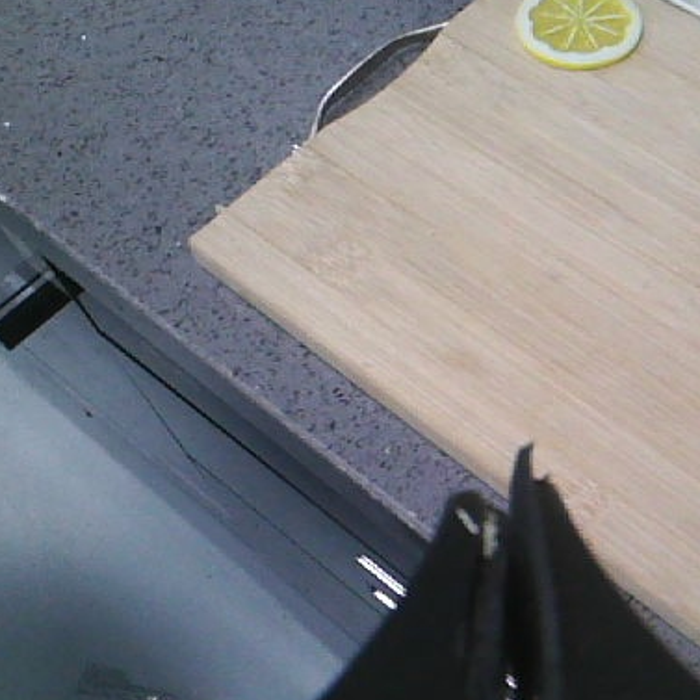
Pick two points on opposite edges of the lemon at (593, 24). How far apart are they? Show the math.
Actual size ≈ 5.8 cm
Opposite edges: (515, 24), (641, 24)
Apparent size = 641 - 515 = 126 px
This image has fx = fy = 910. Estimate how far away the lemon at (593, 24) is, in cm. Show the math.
Distance = focal length · actual size / apparent size = 910 · 5.8 / 126 = 41.9 cm
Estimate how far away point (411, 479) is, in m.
0.326
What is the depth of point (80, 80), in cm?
42.8
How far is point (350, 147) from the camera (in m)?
0.389
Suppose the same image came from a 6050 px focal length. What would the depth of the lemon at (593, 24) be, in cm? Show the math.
Distance = focal length · actual size / apparent size = 6050 · 5.8 / 126 = 278.5 cm
